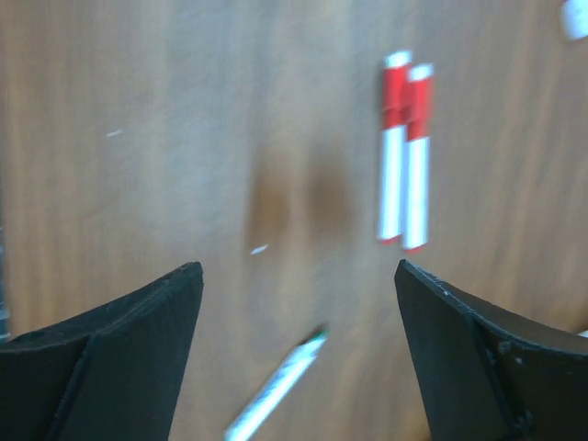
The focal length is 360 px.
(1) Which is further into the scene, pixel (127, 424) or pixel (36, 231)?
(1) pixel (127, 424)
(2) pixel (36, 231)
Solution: 2
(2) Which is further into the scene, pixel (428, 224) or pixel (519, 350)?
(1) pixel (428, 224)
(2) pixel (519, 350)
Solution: 1
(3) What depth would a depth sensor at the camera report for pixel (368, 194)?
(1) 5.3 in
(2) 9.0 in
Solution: 2
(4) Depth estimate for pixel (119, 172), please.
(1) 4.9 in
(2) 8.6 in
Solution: 2
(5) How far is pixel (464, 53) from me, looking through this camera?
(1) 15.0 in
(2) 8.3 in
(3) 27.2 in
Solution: 2
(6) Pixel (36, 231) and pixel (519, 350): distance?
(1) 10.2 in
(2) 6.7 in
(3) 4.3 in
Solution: 1
